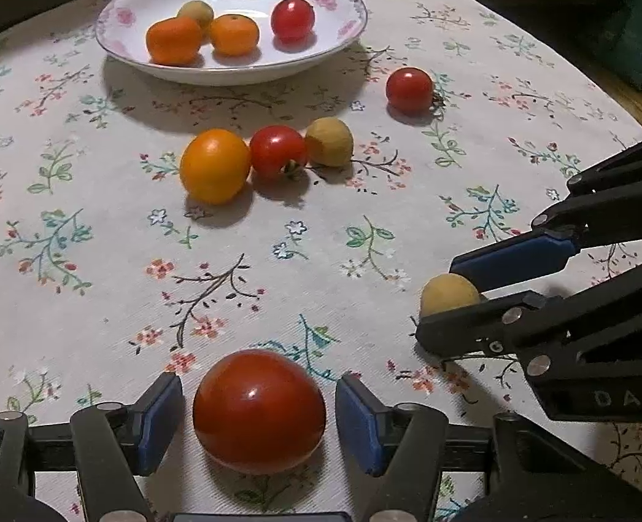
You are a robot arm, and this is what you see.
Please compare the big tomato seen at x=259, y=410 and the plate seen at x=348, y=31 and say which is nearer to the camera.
Pretty sure it's the big tomato.
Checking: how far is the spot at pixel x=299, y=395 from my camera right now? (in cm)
Its depth is about 12.8 centimeters.
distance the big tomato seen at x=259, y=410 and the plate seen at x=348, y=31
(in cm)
Best guess: 25.1 centimeters.
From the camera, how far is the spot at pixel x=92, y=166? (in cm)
The spot at pixel x=92, y=166 sits about 22.2 centimeters away.
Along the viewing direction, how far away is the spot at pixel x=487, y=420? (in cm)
Close to 16.9 centimeters.
